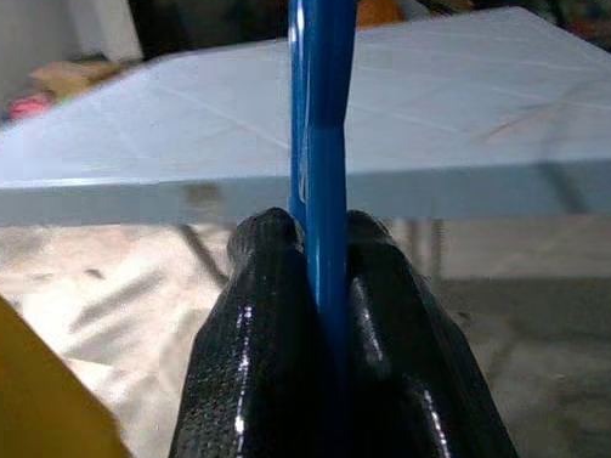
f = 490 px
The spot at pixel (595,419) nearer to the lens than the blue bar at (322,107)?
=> No.
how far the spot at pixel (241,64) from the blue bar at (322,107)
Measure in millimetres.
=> Approximately 777 mm.
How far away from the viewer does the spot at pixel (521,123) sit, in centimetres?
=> Approximately 37.1 cm.
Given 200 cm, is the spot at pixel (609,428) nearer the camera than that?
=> Yes.
